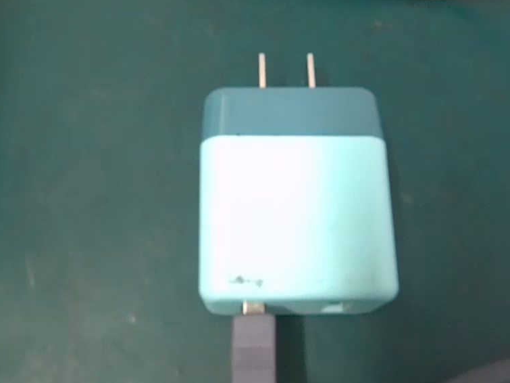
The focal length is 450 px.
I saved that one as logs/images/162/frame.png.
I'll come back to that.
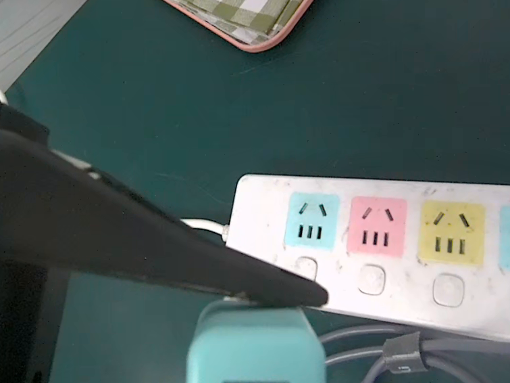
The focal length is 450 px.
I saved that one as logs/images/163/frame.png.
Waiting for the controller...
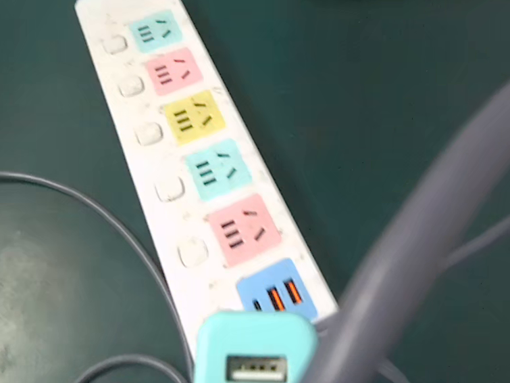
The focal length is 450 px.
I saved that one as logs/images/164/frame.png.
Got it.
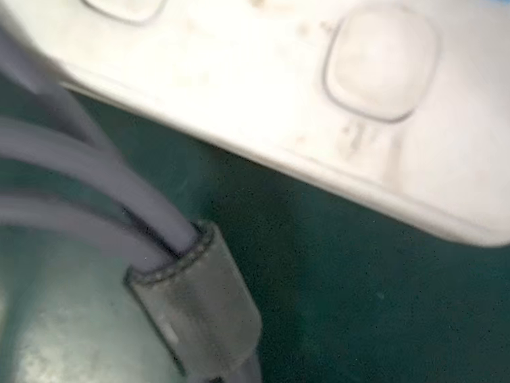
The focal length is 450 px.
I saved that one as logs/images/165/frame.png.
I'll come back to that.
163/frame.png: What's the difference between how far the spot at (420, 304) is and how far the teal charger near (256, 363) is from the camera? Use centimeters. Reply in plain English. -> 18.1 centimetres.
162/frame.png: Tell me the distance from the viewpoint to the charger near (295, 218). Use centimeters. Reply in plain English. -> About 9.3 centimetres.
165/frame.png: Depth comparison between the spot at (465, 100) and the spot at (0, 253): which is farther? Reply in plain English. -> The farther one is the spot at (0, 253).
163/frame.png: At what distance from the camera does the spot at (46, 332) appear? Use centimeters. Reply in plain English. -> About 11.8 centimetres.
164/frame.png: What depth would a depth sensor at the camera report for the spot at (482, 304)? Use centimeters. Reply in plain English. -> The spot at (482, 304) sits about 28.1 centimetres away.
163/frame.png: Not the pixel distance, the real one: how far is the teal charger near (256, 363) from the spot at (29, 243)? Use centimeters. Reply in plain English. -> It comes to 4.5 centimetres.
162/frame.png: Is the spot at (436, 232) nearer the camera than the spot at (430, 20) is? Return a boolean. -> true
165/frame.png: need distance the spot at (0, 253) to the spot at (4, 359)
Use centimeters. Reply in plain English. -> About 2.2 centimetres apart.
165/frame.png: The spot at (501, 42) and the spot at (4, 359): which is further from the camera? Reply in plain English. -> I'd go with the spot at (4, 359).
